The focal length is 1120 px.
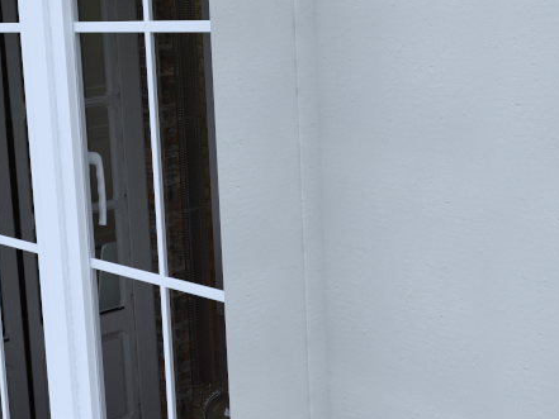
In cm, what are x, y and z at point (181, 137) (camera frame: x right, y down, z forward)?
(-41, -31, 475)

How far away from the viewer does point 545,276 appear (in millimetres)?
1839

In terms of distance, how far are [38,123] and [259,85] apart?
79 cm

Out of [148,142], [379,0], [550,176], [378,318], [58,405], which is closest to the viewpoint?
[550,176]

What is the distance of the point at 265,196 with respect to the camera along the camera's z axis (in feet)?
6.78

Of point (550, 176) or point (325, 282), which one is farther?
point (325, 282)

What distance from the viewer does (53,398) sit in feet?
9.18

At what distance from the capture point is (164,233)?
7.91 ft

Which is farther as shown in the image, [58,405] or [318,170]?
[58,405]

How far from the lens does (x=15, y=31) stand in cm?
269

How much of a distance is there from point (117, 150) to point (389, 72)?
2.72m

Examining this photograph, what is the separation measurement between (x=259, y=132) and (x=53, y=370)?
3.45 ft

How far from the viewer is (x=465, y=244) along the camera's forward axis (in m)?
1.94

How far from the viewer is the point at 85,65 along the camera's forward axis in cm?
444

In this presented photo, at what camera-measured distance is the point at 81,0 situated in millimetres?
4394

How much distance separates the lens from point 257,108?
203cm

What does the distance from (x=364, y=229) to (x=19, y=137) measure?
8.05ft

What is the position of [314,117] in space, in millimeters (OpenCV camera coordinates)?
(67, -177, 2137)

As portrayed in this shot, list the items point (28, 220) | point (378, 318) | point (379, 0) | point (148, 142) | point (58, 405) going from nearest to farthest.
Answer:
point (379, 0) → point (378, 318) → point (58, 405) → point (28, 220) → point (148, 142)

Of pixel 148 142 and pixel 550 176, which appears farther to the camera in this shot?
pixel 148 142

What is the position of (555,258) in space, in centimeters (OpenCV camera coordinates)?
(44, 8, 182)

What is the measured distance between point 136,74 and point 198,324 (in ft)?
3.75

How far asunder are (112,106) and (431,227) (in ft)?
9.03
